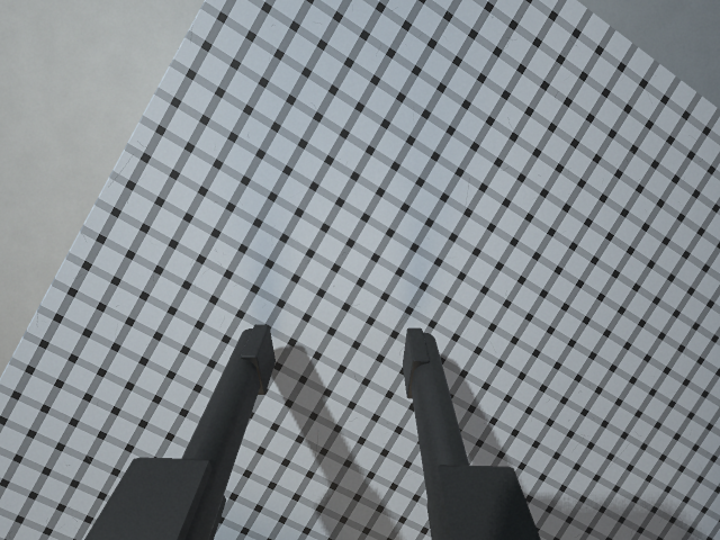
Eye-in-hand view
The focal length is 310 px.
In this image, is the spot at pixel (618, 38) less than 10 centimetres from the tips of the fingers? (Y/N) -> N
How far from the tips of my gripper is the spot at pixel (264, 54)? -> 14.9 centimetres
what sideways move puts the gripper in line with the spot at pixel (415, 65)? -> right: 3.8 centimetres
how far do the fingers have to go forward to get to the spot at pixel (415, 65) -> 7.9 centimetres
